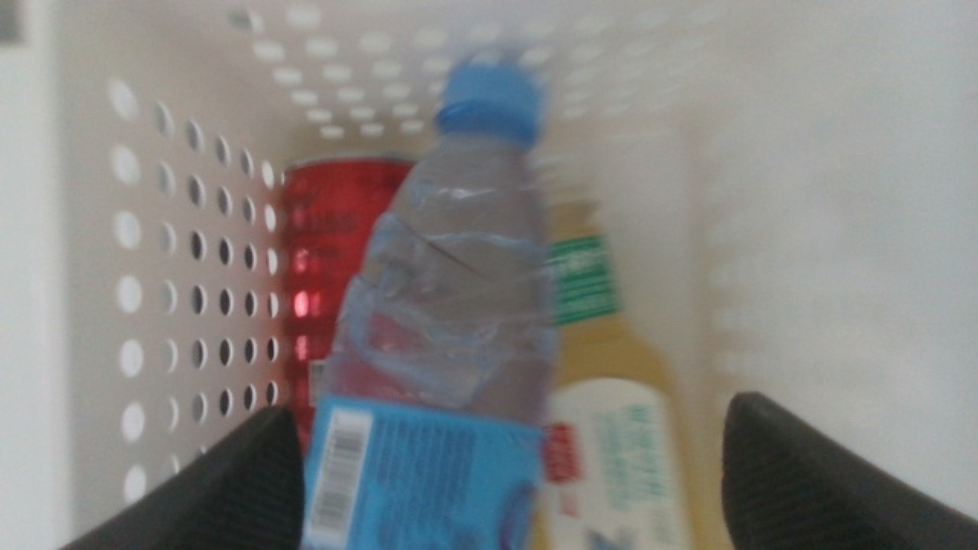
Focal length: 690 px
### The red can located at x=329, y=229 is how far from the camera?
about 10.3 inches

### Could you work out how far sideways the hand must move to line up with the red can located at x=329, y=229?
2.5 inches left

